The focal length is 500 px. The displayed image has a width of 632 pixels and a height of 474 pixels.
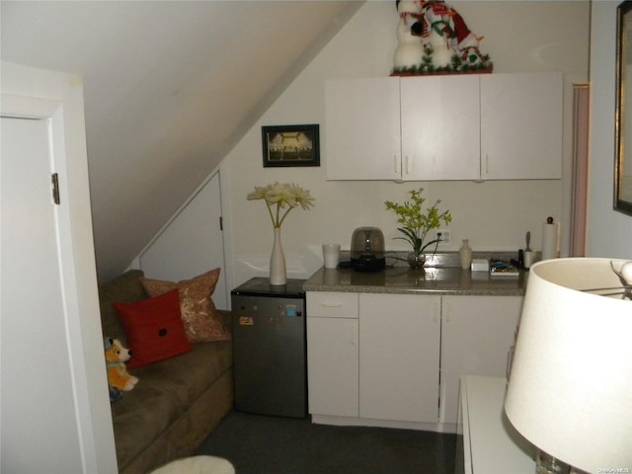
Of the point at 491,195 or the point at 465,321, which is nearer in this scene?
the point at 465,321

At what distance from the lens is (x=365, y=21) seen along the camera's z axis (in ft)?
11.1

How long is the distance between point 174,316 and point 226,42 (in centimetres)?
166

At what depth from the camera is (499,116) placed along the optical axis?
9.91 feet

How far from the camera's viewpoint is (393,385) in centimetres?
302

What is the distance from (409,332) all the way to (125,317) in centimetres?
166

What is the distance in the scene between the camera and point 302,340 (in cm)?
311

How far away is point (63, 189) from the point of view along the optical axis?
5.32 ft

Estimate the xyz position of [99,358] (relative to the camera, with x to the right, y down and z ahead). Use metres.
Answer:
(-0.78, 0.44, 1.81)

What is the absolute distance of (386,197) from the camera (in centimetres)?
353

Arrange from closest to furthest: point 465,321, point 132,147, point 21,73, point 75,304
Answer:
point 21,73, point 75,304, point 132,147, point 465,321

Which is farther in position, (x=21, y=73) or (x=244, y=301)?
(x=244, y=301)

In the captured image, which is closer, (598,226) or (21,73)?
(21,73)

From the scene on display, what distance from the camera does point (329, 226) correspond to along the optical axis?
3629 millimetres

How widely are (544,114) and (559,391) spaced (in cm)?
250

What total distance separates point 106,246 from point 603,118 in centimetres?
272

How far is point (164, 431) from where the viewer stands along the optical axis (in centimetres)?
252

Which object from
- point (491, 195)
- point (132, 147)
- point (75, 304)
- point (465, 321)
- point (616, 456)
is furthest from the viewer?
point (491, 195)

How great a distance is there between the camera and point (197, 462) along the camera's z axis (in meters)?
1.82

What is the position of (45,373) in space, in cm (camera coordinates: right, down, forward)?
(-86, 44, 161)

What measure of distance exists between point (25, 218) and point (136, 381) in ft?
4.68

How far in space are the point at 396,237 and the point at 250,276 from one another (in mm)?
1138

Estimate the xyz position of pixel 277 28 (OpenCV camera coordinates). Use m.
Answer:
(-0.19, -1.05, 2.53)
